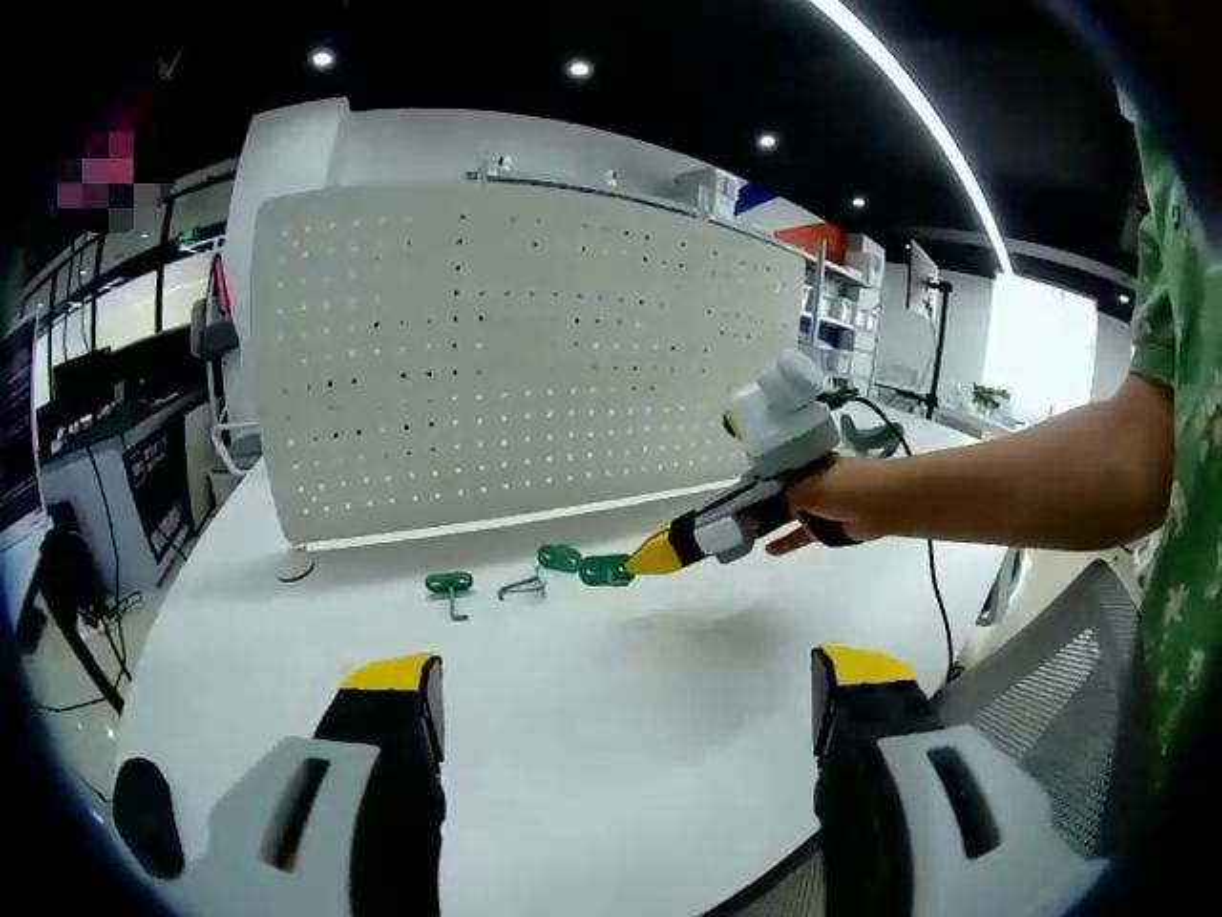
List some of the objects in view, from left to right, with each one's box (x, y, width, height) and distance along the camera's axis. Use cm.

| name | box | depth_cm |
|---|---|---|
| white pegboard | [248, 183, 556, 361] | 35.4 |
| orange box | [773, 222, 73, 44] | 368.8 |

